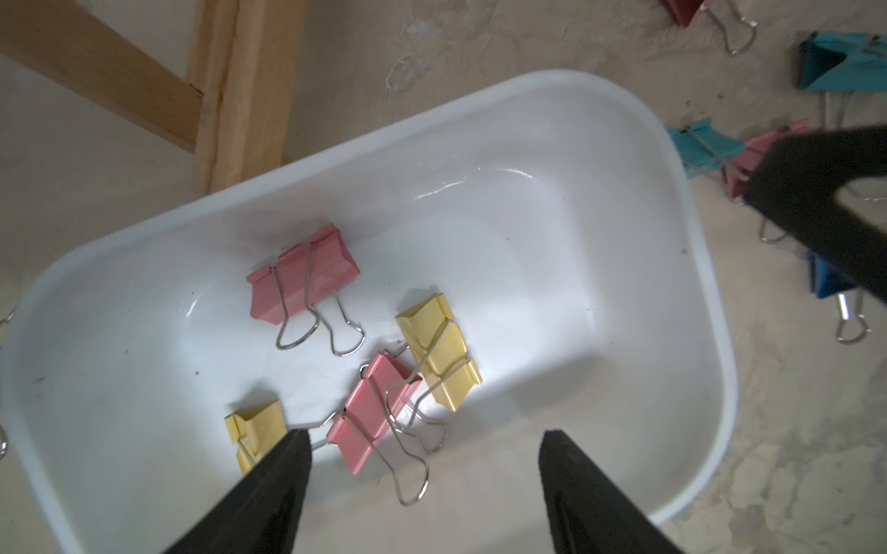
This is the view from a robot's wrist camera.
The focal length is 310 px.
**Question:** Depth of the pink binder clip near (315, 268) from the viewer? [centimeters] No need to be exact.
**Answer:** 15 cm

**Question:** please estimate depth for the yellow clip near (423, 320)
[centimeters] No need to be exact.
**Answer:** 15 cm

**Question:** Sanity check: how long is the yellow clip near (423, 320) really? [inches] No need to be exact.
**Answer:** 2 in

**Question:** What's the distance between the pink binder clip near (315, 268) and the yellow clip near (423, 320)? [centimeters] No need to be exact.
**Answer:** 6 cm

